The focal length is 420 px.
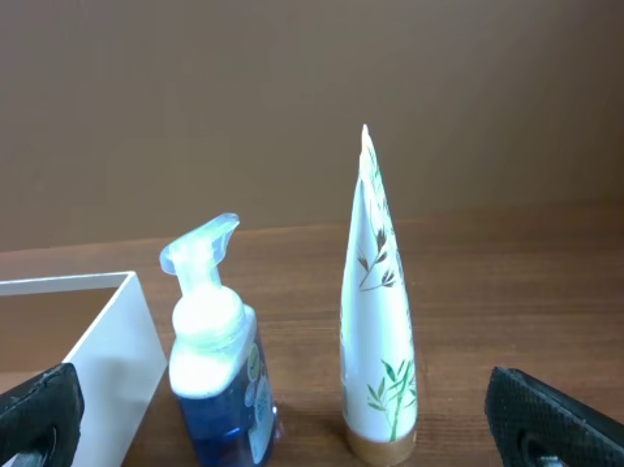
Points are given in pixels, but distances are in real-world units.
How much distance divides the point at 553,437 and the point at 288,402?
0.937ft

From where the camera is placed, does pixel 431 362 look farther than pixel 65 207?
No

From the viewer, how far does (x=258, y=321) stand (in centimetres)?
43.9

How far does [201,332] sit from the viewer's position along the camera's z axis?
0.228 meters

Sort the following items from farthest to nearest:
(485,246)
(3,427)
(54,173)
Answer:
(54,173) → (485,246) → (3,427)

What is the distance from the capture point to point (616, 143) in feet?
1.886

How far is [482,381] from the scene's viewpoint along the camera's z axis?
0.336 metres

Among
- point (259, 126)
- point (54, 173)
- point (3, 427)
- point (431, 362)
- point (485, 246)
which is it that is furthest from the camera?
point (54, 173)

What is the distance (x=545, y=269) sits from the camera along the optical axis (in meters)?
0.467

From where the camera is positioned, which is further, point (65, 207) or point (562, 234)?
point (65, 207)

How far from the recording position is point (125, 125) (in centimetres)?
58.3

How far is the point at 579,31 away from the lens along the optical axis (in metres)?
0.515

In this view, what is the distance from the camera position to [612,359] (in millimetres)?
343

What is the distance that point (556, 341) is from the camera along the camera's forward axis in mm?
367

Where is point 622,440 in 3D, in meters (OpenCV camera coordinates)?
(0.046, 0.031, 0.064)

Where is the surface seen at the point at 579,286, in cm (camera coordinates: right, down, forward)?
(26.8, 5.4, 43.2)

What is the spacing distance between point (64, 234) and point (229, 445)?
560 mm

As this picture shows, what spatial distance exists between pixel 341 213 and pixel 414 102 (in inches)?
7.32

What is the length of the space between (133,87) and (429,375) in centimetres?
50.7

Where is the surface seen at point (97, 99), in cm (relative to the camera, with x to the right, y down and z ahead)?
(-29.7, -18.5, 56.8)

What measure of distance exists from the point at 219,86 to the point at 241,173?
0.123m

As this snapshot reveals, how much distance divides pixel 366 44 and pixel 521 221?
1.016 ft

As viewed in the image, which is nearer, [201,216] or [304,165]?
[304,165]
